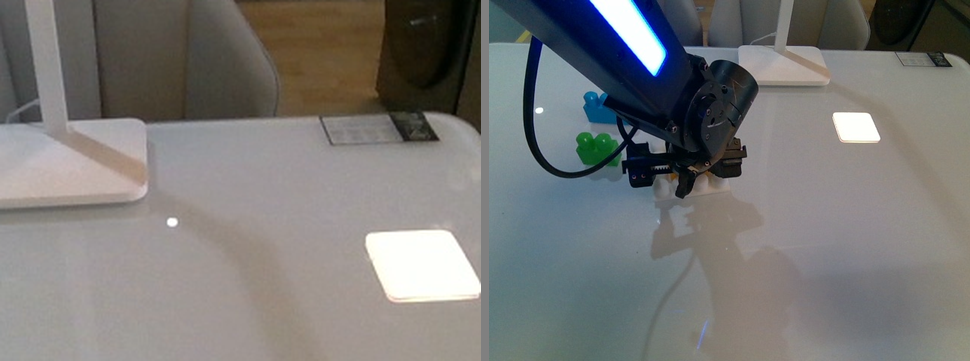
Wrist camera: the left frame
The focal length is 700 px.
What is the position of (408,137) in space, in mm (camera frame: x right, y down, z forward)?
(208, -55, 896)

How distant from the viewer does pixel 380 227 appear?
73.4 centimetres

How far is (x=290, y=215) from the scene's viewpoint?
745 mm

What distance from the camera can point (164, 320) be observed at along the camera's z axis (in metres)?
0.604

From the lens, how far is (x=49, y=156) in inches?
30.97

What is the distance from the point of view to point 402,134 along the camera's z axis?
2.952 feet

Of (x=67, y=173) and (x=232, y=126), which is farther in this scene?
(x=232, y=126)

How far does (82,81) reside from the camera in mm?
1076

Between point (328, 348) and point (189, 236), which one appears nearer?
point (328, 348)

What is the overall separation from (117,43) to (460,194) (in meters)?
0.557

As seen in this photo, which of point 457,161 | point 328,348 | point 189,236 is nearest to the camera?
point 328,348

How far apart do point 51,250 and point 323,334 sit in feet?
0.902

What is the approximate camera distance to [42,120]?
0.857 meters

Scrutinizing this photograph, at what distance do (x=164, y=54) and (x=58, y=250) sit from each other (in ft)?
1.544

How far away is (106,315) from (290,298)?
0.165 m

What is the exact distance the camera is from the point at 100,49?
3.503 ft

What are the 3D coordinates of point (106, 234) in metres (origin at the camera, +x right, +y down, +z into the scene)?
(-0.137, 0.055, 0.702)

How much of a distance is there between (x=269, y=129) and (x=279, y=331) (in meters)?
0.353

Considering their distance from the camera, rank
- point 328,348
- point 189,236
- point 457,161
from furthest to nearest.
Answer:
1. point 457,161
2. point 189,236
3. point 328,348

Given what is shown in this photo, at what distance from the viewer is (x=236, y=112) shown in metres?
1.025

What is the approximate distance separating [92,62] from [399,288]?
63.2cm

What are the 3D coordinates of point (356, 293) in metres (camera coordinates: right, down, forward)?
(0.104, 0.103, 0.646)

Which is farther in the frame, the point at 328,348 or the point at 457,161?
the point at 457,161
